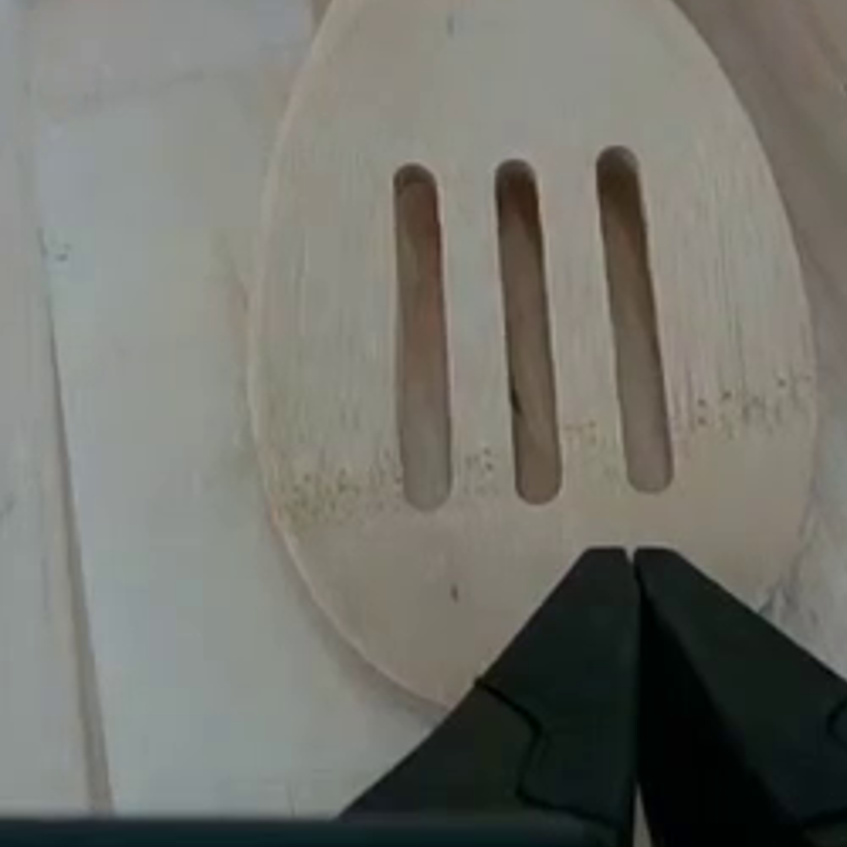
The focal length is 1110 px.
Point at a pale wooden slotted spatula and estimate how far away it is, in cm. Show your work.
Pixel: (533, 354)
Opposite edges: (255, 306), (757, 140)
Size in the image = sqrt((757 - 255)^2 + (306 - 140)^2) = 529 px
Real size: about 5.7 cm
Distance = focal length * real size / size in the image = 1110 * 5.7 / 529 = 12.0 cm
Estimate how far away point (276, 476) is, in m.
0.110
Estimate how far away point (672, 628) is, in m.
0.083
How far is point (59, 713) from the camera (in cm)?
10.5
